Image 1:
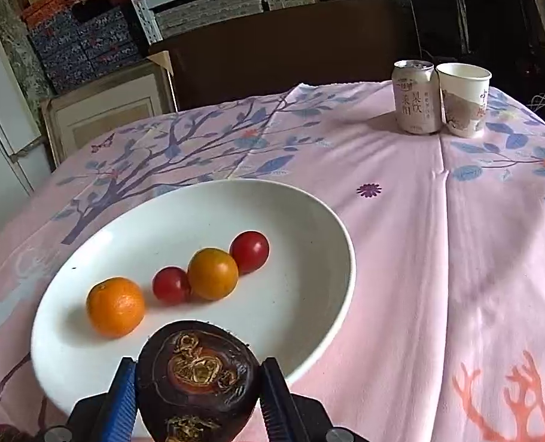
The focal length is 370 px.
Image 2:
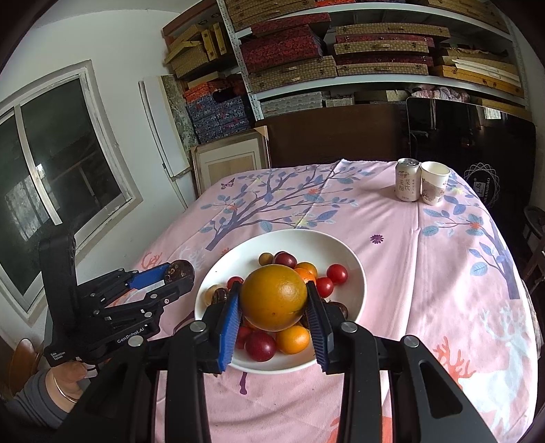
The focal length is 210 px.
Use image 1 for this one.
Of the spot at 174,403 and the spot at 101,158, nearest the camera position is the spot at 174,403.
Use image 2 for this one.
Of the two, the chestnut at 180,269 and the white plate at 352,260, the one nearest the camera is the chestnut.
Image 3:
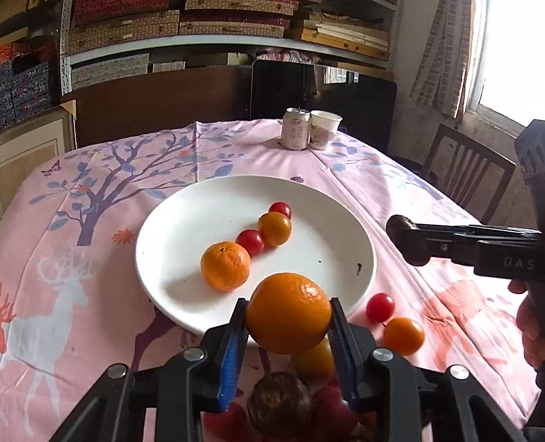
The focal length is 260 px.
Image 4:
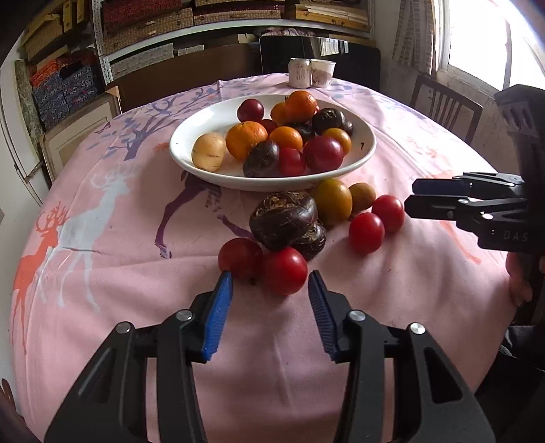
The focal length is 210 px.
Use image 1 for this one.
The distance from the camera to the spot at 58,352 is 237 mm.
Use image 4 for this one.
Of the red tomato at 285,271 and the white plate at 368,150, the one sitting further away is the white plate.
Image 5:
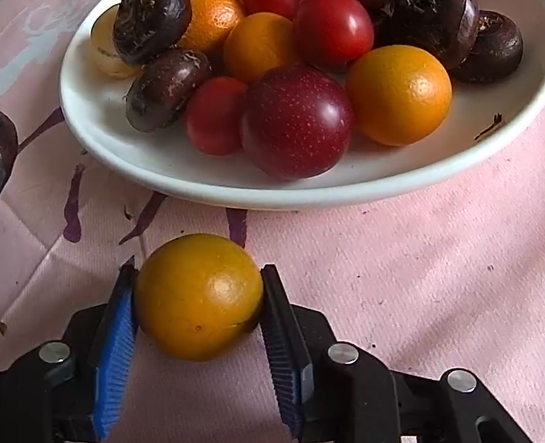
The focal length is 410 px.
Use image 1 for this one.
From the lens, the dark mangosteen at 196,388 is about 101 mm away.
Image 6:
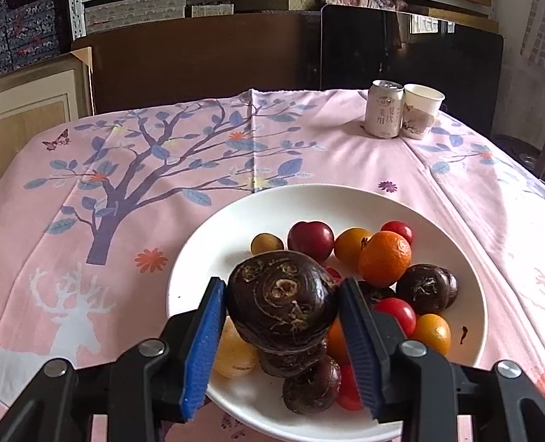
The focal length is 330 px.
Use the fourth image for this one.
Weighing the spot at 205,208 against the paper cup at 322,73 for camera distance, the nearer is the spot at 205,208.
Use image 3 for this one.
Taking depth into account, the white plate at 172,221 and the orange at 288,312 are 243 mm apart.
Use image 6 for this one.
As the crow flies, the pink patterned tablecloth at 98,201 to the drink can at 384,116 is 453 mm.
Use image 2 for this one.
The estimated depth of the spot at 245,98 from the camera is 1300 mm.
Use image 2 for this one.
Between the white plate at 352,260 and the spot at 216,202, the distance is 502 mm.
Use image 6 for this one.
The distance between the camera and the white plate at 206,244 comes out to 288 mm.
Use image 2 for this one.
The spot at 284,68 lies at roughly 1012 mm from the camera.
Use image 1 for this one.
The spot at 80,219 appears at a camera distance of 455 mm.
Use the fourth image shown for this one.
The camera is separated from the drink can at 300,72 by 459 mm.
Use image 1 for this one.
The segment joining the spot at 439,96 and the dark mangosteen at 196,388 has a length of 465 mm.
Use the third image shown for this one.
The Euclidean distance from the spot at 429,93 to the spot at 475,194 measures 843 mm.
